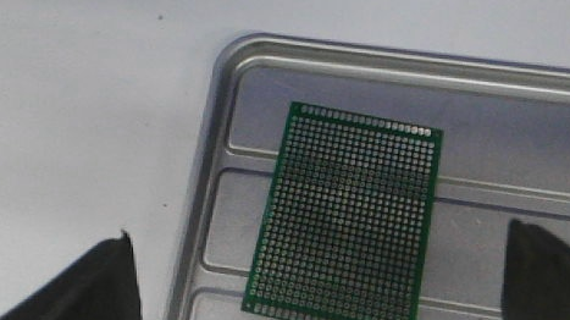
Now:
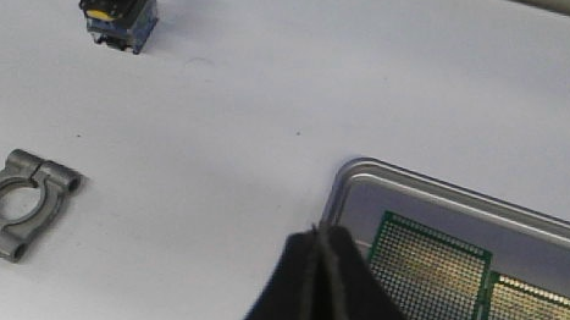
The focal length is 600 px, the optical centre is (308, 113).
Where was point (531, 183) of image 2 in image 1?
[489, 21]
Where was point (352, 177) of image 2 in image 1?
[240, 65]
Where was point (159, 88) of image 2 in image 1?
out of view
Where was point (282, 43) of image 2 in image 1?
out of view
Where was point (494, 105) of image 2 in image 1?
out of view
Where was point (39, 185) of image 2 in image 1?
out of view
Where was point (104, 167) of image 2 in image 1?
out of view
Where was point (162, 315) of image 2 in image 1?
[7, 305]
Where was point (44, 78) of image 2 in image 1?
out of view
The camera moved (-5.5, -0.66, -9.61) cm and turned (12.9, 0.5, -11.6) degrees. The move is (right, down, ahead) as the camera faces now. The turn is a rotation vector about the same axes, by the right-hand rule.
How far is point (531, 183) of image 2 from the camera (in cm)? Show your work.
Match in image 1: (489, 21)
Lens distortion: small
Without the rotation = (489, 21) rotated by (-12.9, -0.5, 11.6) degrees = (484, 194)
Disparity in x = 484 − 531 = -47 px
Pixels from centre = 484 − 308 = 176 px
Depth = (focal length × move right − pixels from centre × move ahead) ÷ disparity = (600 × (-5.5) − 176 × (-9.61)) ÷ (-47) = (-3300 − (-1691.36)) ÷ (-47) = -1608.64 ÷ (-47) = 34.2 cm
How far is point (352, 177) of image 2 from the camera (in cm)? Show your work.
Match in image 1: (240, 65)
Lens distortion: small
Without the rotation = (240, 65) rotated by (-12.9, -0.5, 11.6) degrees = (232, 186)
Disparity in x = 232 − 352 = -120 px
Pixels from centre = 232 − 308 = -76 px
Depth = (focal length × move right − pixels from centre × move ahead) ÷ disparity = (600 × (-5.5) − (-76) × (-9.61)) ÷ (-120) = (-3300 − 730.36) ÷ (-120) = -4030.36 ÷ (-120) = 33.6 cm
